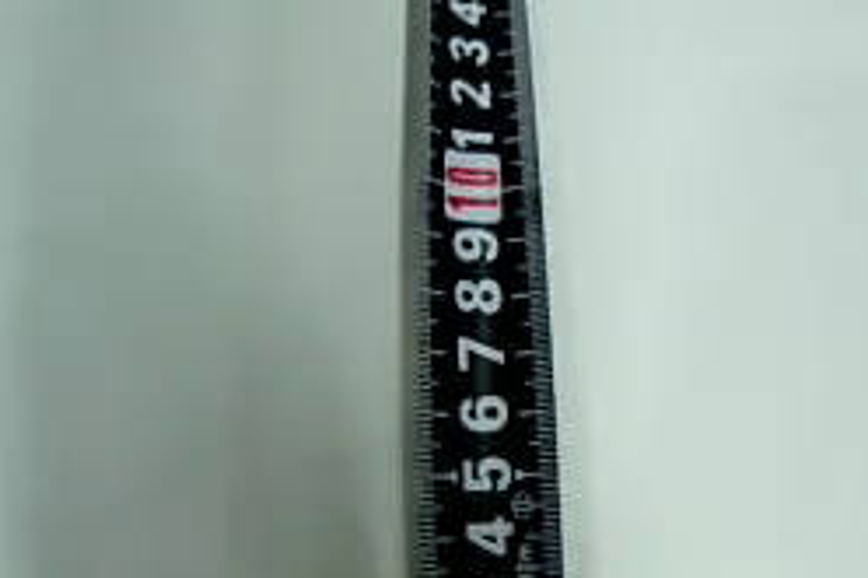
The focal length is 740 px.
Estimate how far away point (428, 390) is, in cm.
12.2
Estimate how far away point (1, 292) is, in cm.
13.5
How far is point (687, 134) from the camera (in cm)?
14.1
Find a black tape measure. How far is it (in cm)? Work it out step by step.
Position in the image: (484, 460)
Opposite edges: (416, 286), (545, 280)
Apparent size = √((545 − 416)² + (286 − 280)²) = 129 px
True size ≈ 2.2 cm
Distance = focal length × true size ÷ apparent size = 740 × 2.2 ÷ 129 = 12.6 cm
